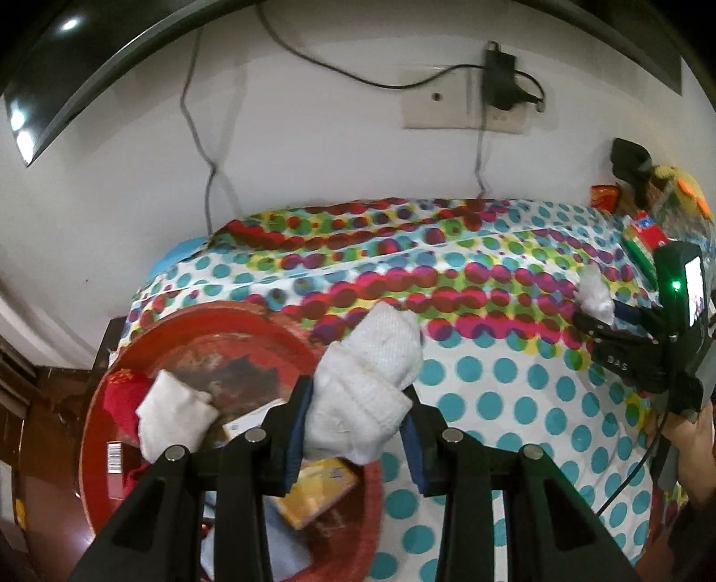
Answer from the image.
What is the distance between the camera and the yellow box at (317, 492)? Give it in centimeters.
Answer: That's 14.0 centimeters.
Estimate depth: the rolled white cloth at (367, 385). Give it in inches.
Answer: The camera is 3.7 inches from the rolled white cloth at (367, 385).
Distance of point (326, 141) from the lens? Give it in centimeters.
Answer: It's about 29.4 centimeters away.
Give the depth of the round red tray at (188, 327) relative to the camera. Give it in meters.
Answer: 0.263 meters or so.
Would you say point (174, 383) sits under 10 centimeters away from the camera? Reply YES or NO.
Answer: NO
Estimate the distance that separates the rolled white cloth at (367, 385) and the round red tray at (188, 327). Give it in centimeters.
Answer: approx 25.1 centimeters
